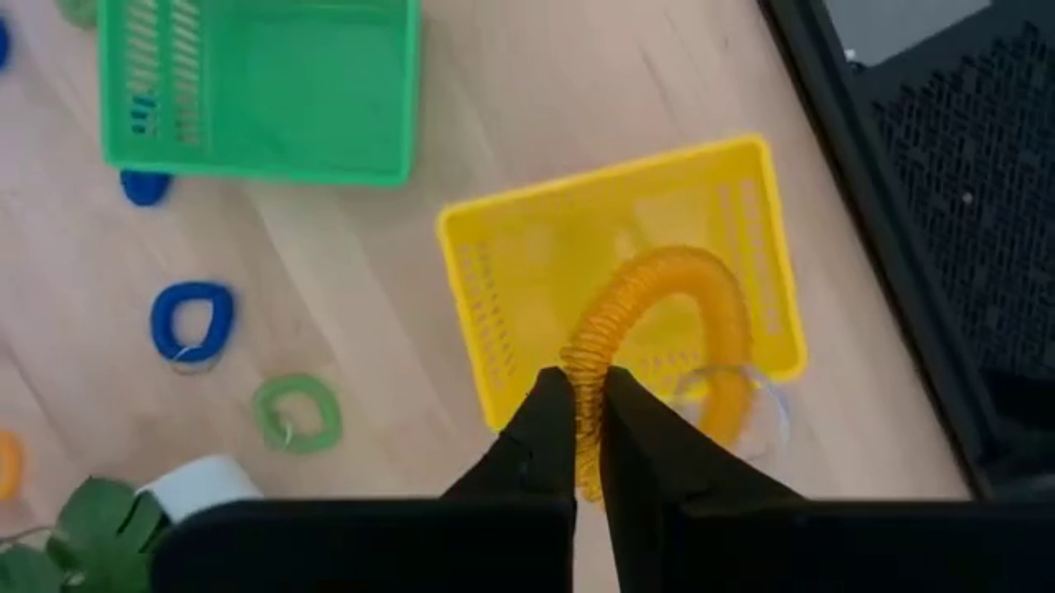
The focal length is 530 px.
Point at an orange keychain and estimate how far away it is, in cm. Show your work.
Pixel: (9, 442)
Opposite edges: (11, 434), (11, 498)
Apparent size = 498 − 434 = 64 px
True size ≈ 4.4 cm
Depth = focal length × true size / apparent size = 530 × 4.4 / 64 = 36.4 cm
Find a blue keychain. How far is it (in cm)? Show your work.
Pixel: (192, 290)
Opposite edges: (150, 322), (231, 322)
Apparent size = 231 − 150 = 81 px
True size ≈ 5.1 cm
Depth = focal length × true size / apparent size = 530 × 5.1 / 81 = 33.4 cm
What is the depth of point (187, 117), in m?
0.293
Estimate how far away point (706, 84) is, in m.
0.287
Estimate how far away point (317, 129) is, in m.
0.304
